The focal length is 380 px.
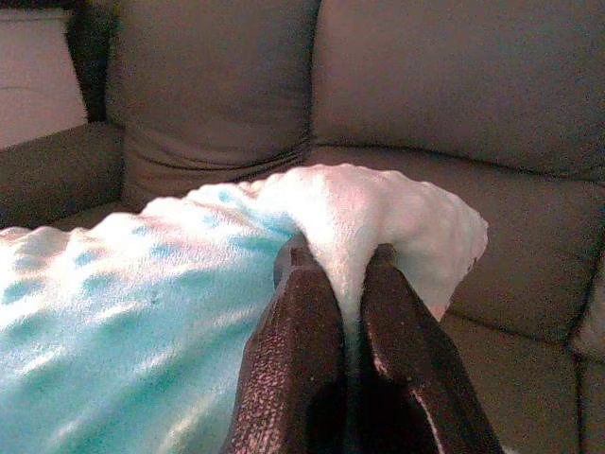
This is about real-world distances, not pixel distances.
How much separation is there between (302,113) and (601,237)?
1.912ft

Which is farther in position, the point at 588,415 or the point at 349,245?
the point at 588,415

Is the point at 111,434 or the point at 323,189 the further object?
the point at 323,189

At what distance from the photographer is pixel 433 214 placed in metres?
0.12

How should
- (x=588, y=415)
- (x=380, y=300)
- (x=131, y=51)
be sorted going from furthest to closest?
(x=131, y=51), (x=588, y=415), (x=380, y=300)

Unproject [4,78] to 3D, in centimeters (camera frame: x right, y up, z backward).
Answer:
(-74.0, 35.5, -94.2)

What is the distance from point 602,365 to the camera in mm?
566

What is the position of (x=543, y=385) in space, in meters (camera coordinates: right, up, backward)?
(0.342, -0.232, -0.540)

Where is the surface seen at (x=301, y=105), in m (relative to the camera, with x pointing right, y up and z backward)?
(-0.004, 0.253, -0.824)

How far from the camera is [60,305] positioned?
9.6cm

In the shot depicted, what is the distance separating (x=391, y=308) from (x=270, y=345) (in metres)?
0.02

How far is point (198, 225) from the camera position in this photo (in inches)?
4.77

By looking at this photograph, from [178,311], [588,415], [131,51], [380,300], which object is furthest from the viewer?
[131,51]

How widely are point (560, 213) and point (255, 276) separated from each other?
643 millimetres

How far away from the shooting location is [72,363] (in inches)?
3.38

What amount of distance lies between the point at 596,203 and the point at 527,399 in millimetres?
310

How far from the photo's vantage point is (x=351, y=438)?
6.8 centimetres

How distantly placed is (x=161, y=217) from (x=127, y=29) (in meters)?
0.99

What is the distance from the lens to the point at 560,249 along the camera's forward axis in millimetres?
594

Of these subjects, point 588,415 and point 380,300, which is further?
point 588,415

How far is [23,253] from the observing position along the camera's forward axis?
11.9cm

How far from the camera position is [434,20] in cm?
59.9

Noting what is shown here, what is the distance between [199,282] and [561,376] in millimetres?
642
